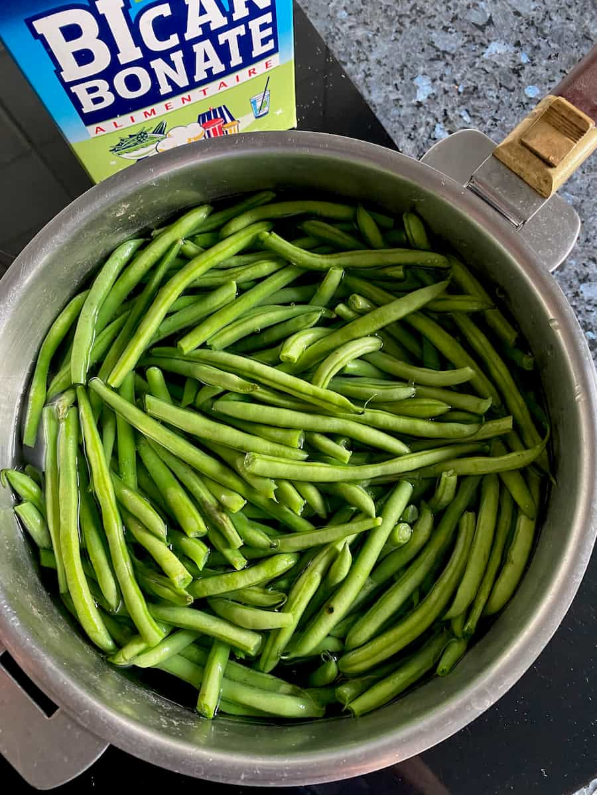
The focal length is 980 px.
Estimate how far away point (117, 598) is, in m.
0.405
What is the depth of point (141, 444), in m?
0.424
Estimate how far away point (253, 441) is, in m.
0.412
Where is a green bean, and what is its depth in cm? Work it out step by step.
Pixel: (115, 522)
Opposite edges: (79, 386), (148, 641)
Span in the image = √((148 − 79)² + (641 − 386)²) = 264 px
Physical span ≈ 11.0 cm
Distance = focal length × physical span ÷ span in the image = 980 × 11.0 ÷ 264 = 40.8 cm
